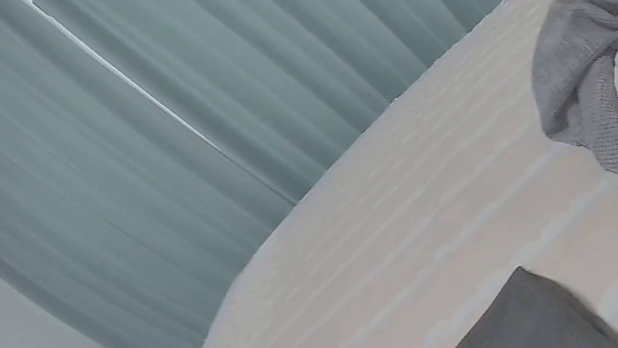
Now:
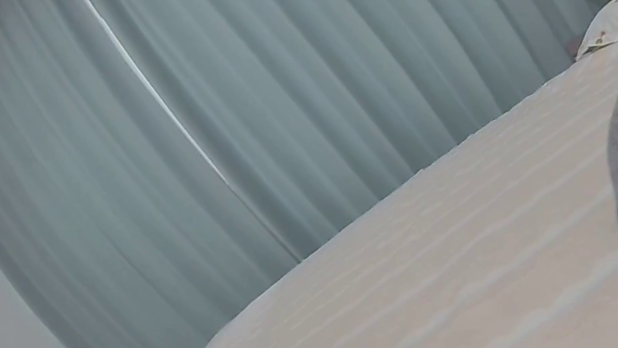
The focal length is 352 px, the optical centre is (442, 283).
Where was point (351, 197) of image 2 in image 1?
[334, 135]
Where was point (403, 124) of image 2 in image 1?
[372, 58]
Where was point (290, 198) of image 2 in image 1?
[276, 147]
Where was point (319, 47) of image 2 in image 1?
out of view
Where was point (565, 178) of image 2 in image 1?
[514, 100]
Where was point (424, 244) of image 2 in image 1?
[410, 168]
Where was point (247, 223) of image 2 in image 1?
[240, 179]
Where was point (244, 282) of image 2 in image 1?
[247, 235]
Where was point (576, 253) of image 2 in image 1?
[518, 160]
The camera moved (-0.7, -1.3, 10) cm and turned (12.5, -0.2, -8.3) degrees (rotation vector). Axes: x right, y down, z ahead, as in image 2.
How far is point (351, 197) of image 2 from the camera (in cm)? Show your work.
In image 1: (334, 135)
Lens distortion: too large to triangulate
Estimated depth ≈ 128.5 cm
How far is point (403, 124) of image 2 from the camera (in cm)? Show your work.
In image 1: (372, 58)
Lens distortion: too large to triangulate
Estimated depth ≈ 118.4 cm
